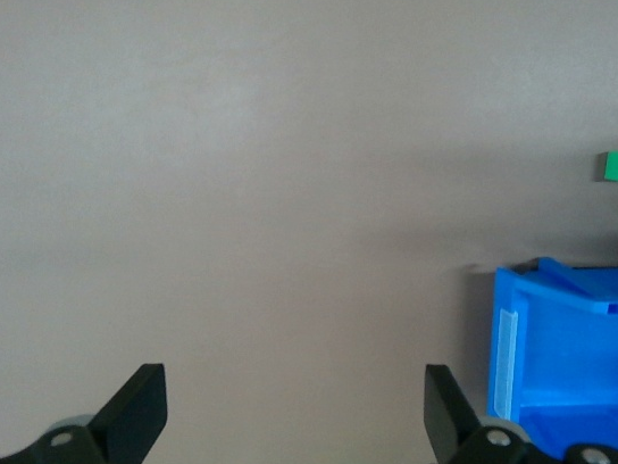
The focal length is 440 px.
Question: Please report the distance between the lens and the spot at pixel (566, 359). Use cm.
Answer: 60.0 centimetres

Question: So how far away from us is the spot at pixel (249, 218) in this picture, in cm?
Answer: 58.6 centimetres

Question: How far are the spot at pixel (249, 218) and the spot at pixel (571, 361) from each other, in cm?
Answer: 48.8 centimetres

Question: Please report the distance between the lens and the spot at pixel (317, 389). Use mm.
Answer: 633 millimetres

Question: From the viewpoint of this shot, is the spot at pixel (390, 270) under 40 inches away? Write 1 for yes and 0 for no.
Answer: 1

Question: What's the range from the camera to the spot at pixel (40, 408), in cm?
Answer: 66.6 centimetres

